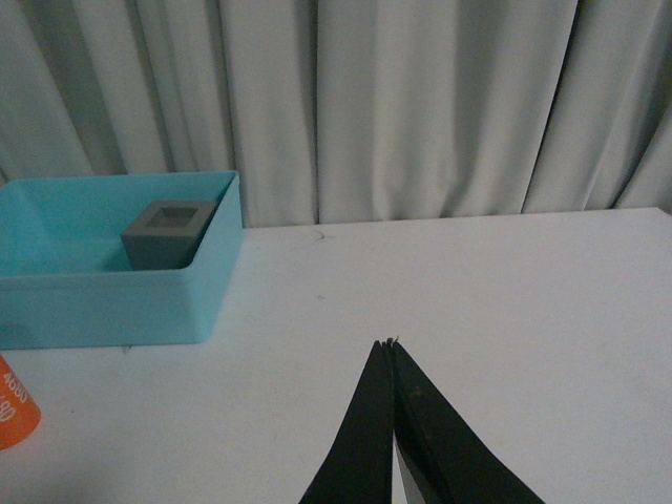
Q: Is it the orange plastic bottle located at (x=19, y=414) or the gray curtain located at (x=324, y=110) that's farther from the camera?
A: The gray curtain.
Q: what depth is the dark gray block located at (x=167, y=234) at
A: 0.473 m.
